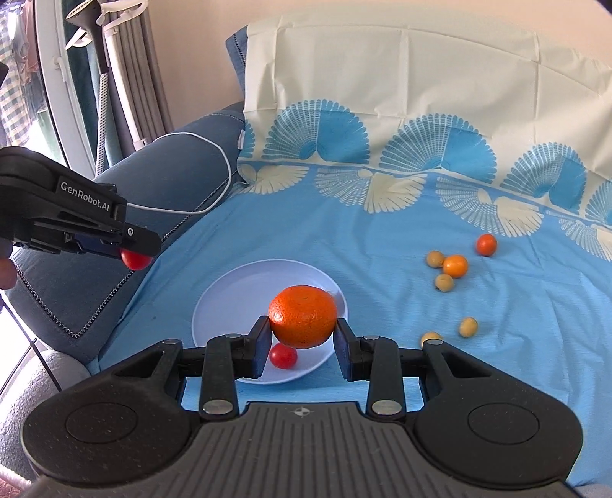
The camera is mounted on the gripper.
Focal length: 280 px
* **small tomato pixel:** 283,355
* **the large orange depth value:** 12.2 centimeters
